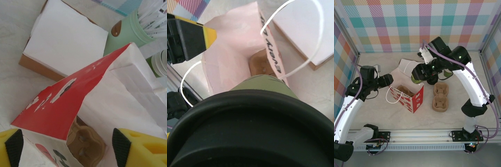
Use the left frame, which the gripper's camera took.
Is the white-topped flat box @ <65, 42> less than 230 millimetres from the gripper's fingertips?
nope
